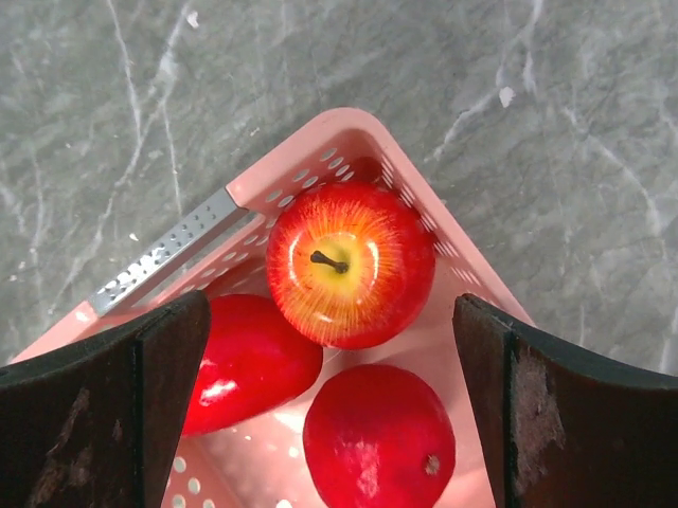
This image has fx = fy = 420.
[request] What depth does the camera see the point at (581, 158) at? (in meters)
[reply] 0.229 m.
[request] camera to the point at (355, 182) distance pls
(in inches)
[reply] 7.3 in.
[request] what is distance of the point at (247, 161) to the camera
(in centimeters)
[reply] 25.4 cm.
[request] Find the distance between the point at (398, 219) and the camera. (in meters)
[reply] 0.174 m.
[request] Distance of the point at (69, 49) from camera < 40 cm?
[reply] Yes.
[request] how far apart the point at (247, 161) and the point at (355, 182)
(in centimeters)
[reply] 9.8 cm.
